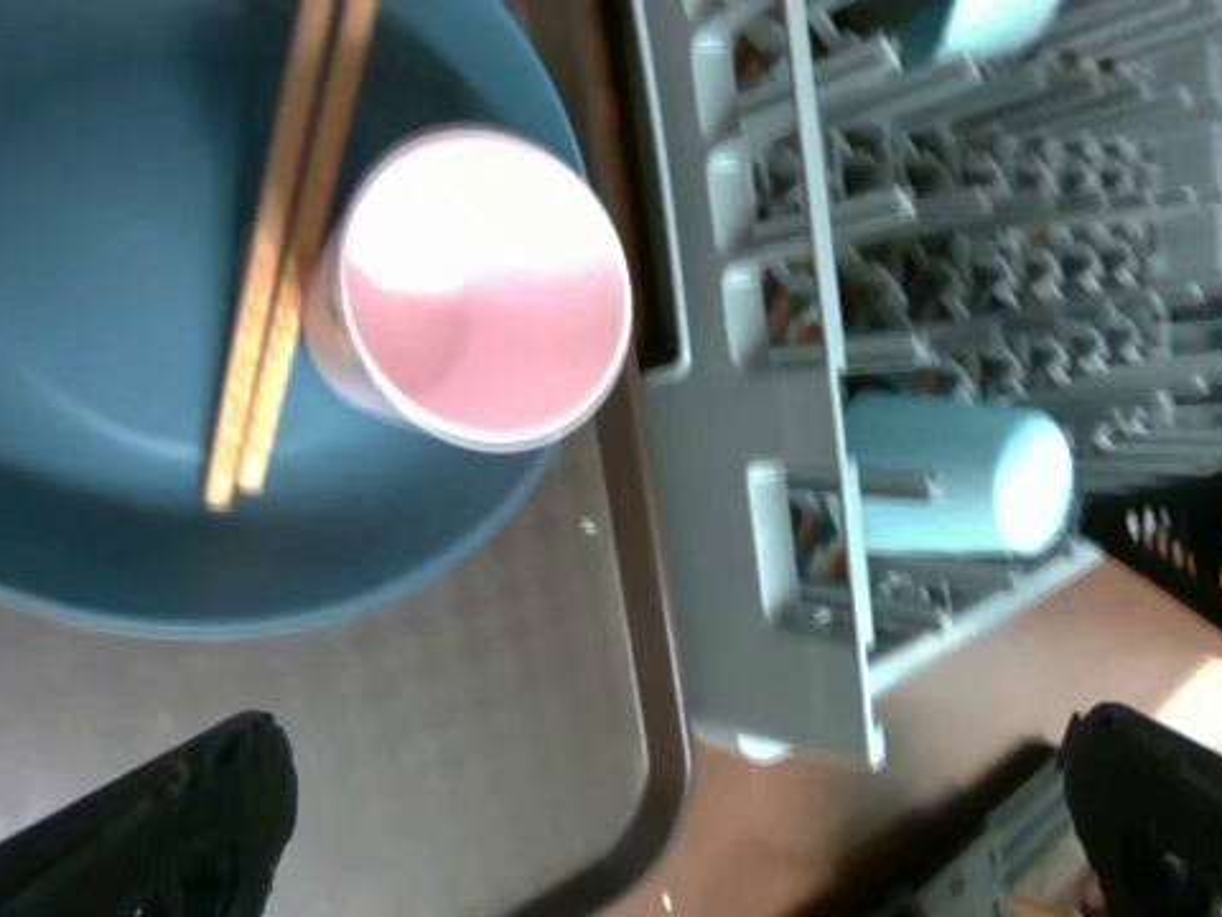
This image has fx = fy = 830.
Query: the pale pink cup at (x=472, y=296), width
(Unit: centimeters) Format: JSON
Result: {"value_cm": 8}
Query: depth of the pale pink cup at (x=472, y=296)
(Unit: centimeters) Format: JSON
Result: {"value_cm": 25}
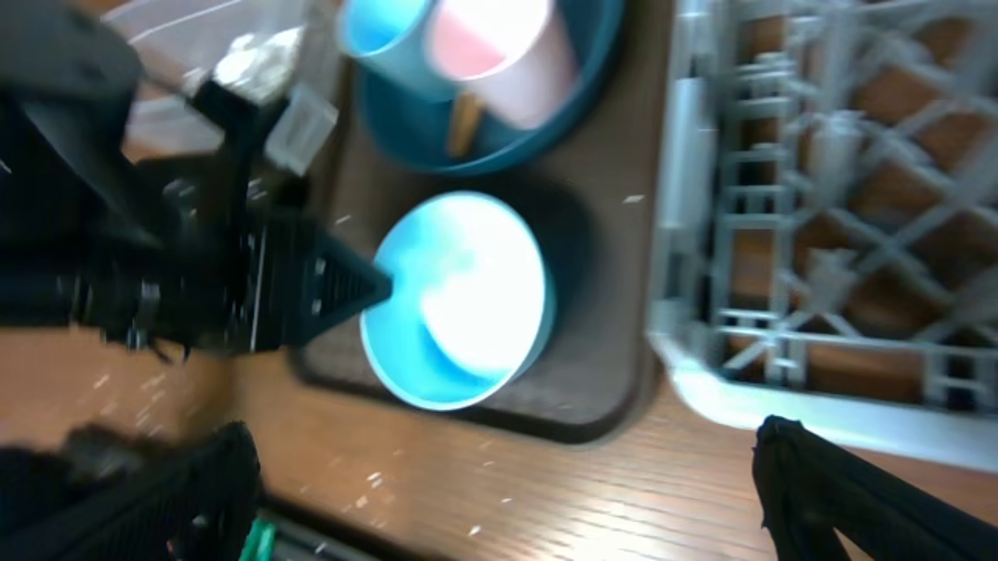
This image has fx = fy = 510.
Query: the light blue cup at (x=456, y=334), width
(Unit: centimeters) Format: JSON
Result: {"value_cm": 12}
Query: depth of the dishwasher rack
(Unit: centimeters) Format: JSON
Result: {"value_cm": 27}
